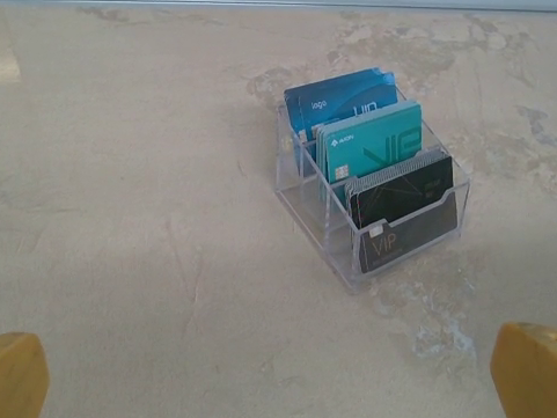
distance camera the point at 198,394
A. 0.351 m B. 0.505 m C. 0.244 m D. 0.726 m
C
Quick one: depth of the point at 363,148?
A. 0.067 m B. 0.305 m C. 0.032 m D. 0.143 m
B
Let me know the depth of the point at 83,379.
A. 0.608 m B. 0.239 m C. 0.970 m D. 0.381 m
B
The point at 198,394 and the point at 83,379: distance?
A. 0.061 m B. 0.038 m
A
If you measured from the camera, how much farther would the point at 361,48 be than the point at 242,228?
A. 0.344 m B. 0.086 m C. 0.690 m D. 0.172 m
D
